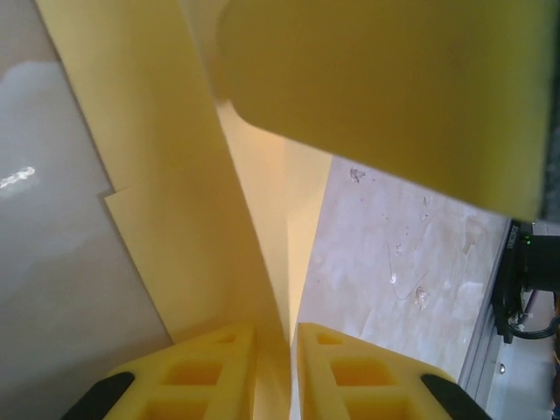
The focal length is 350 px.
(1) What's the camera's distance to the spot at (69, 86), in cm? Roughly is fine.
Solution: 7
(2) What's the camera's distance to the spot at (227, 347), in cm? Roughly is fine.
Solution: 7
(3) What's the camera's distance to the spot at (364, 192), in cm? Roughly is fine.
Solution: 15
